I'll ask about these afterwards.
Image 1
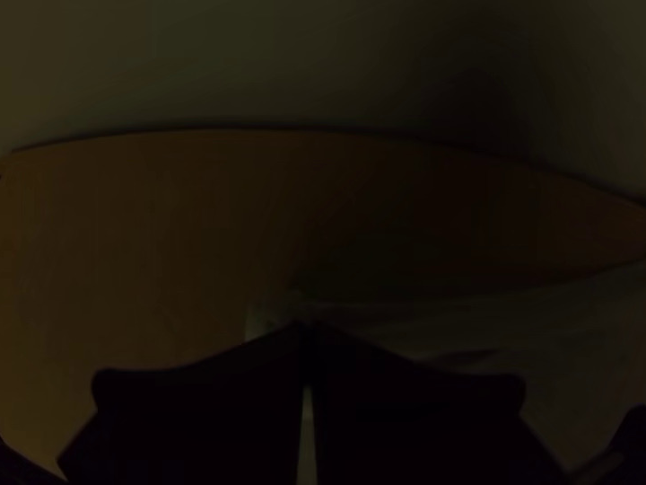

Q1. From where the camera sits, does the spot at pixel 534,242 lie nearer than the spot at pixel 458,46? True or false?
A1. false

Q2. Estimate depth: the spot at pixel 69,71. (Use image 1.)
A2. 134 mm

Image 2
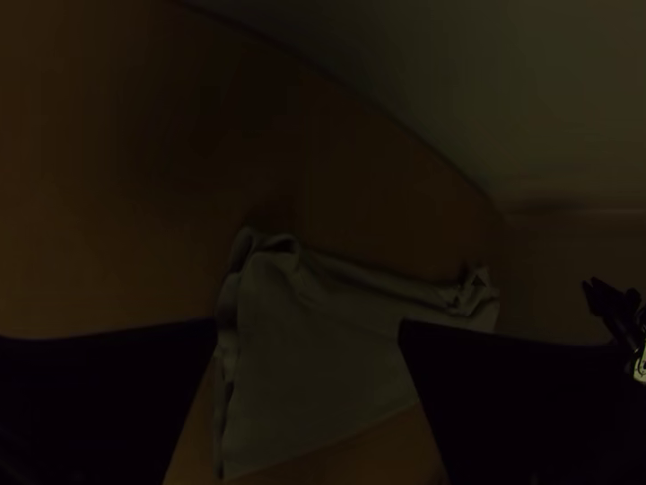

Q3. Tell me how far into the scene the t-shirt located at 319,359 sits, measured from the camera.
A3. 262 mm

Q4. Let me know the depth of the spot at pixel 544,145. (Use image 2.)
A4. 442 mm

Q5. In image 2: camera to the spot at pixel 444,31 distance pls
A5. 231 mm

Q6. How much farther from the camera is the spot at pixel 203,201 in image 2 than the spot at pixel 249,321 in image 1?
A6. 54 mm

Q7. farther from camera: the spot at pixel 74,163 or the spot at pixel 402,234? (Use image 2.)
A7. the spot at pixel 402,234

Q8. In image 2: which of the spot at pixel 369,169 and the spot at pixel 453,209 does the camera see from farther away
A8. the spot at pixel 453,209

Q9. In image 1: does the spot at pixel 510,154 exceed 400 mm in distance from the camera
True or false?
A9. false

